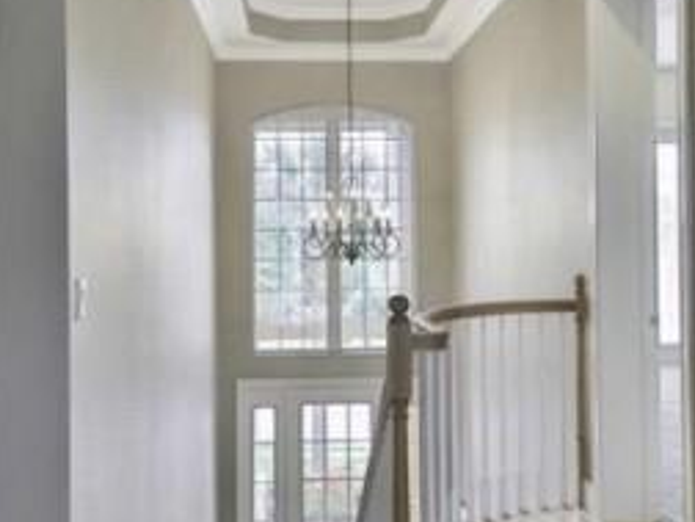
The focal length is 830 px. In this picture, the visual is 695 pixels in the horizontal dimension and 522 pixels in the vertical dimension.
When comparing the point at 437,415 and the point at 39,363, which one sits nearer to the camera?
the point at 39,363

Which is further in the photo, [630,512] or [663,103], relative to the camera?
[663,103]

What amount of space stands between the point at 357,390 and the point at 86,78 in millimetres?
5311

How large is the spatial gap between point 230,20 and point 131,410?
3919mm

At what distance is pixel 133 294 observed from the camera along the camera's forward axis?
339 cm

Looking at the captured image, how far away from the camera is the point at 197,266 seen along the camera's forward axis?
5.76 meters

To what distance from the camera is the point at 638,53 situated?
3766mm

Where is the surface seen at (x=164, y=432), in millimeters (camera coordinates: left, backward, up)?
(941, -4256, -868)

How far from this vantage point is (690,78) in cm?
291

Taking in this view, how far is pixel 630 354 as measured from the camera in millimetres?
3835

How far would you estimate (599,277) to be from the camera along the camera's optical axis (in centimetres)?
384

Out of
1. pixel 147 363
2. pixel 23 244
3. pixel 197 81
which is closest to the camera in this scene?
pixel 23 244

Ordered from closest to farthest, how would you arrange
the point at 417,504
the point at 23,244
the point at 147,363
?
the point at 23,244 < the point at 417,504 < the point at 147,363

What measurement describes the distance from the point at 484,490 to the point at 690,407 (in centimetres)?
131

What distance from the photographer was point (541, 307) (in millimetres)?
3992

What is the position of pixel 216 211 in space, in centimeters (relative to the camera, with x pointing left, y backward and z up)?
(116, -726, 45)

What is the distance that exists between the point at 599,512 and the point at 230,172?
4.54 m

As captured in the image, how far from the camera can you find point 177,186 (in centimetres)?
479

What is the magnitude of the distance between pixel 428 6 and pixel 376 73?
93 cm

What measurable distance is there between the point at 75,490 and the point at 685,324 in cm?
211

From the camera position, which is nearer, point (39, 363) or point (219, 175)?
point (39, 363)

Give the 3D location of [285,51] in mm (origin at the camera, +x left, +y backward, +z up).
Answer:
(550, -7166, 1844)

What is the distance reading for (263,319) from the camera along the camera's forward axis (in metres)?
7.51
